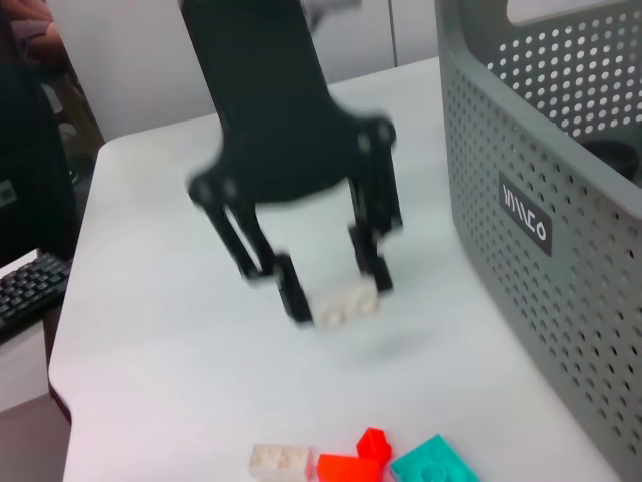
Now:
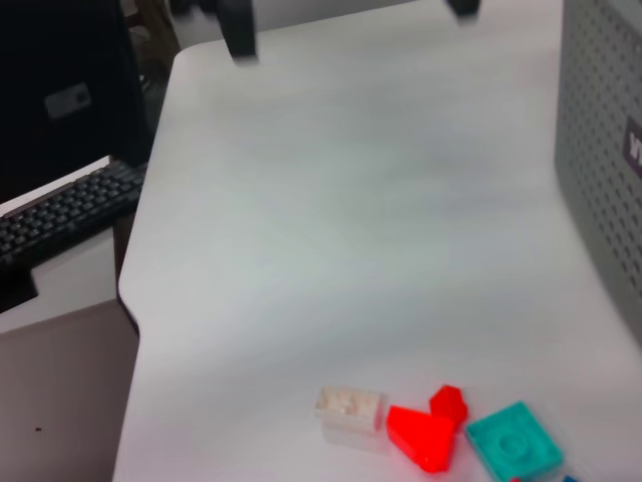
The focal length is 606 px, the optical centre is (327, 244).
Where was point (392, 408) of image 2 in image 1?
[322, 456]
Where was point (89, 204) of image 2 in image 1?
[18, 299]
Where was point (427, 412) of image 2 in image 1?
[355, 456]
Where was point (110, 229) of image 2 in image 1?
[41, 323]
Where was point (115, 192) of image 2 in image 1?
[44, 285]
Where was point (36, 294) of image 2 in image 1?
out of view
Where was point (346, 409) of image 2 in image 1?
[278, 463]
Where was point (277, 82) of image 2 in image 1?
[200, 165]
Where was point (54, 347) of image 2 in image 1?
out of view
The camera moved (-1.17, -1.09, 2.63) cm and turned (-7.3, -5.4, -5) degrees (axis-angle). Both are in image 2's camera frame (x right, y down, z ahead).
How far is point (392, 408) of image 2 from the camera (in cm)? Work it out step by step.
In image 1: (322, 456)
Lens distortion: small
Corrected for the turn = (322, 456) rotated by (7.3, 5.4, 5) degrees = (364, 374)
Shift in y = 374 - 408 = -34 px
Pixels from centre = 374 - 244 = 130 px
Depth = (focal length * move down - pixels from centre * move ahead) / shift = (606 * (-1.09) - 130 * 2.63) / (-34) = (-660.54 - 341.9) / (-34) = -1002.44 / (-34) = 29.5 cm
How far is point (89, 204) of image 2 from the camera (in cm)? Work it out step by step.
In image 1: (18, 299)
Lens distortion: small
Corrected for the turn = (18, 299) rotated by (7.3, 5.4, 5) degrees = (87, 197)
Shift in y = 197 - 204 = -7 px, too small to triangulate
Estimated depth: about 81.9 cm
